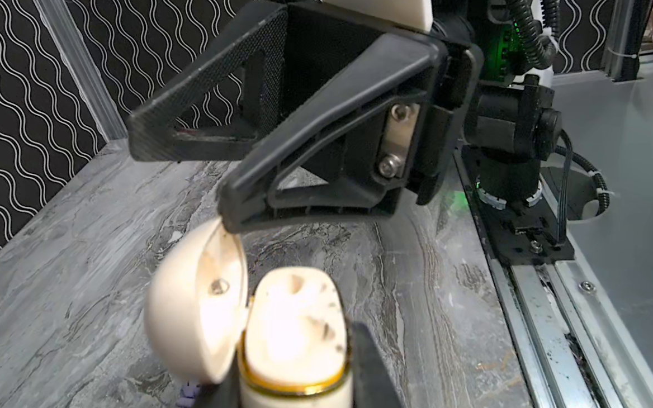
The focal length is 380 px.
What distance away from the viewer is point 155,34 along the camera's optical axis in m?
0.704

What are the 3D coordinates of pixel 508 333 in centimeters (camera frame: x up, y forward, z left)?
(-10.3, 37.1, -16.0)

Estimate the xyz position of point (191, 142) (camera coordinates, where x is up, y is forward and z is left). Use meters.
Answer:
(0.022, 0.135, 0.051)

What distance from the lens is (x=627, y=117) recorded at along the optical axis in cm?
55.8

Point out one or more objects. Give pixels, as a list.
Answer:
- pale lavender earbud (187, 391)

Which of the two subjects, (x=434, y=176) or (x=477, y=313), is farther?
(x=477, y=313)

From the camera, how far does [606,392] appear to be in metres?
0.328

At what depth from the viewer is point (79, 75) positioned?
29.83 inches

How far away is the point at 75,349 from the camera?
43.2cm

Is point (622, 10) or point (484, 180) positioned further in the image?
point (622, 10)

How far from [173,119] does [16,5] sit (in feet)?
2.626

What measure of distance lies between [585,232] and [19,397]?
61.1cm

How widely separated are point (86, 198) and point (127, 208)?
0.112 m

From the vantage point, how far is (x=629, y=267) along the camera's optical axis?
39.6 centimetres

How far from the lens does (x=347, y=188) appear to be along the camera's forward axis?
14.2cm

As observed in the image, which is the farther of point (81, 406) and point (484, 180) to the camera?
point (484, 180)

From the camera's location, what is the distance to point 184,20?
67.6 centimetres
